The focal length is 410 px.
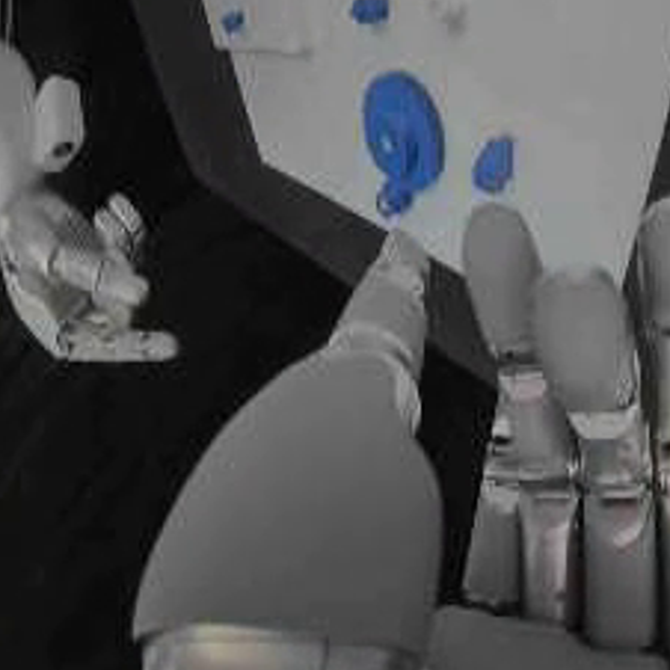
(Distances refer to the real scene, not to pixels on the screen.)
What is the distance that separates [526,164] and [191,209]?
3.792 ft

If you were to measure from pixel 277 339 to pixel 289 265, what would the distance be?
17.3 cm

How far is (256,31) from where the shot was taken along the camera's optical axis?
0.910ft

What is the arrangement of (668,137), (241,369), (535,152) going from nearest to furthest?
(668,137) < (535,152) < (241,369)

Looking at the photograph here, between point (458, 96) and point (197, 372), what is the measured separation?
0.719 m

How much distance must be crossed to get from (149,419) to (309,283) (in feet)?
1.289

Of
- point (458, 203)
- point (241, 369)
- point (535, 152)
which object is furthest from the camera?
point (241, 369)

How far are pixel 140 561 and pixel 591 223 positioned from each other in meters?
0.743

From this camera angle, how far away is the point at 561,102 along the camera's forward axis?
5.56 inches

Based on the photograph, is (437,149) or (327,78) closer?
(437,149)

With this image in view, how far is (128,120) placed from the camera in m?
0.931

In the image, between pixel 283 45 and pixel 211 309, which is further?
pixel 211 309

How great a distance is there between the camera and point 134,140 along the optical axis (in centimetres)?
97.1

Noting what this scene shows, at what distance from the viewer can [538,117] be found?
15.5 centimetres

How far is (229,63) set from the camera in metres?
0.384

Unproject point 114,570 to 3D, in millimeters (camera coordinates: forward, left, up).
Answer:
(629, 411, -312)

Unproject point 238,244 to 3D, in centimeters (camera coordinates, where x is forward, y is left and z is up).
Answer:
(100.2, 24.3, 17.8)

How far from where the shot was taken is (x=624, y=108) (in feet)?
0.392

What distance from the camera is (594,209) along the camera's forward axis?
154 mm

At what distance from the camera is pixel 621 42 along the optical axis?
0.107 meters

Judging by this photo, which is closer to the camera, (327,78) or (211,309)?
(327,78)

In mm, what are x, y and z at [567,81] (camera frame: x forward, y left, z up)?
(134, -89, 87)

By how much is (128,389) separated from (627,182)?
36.34 inches
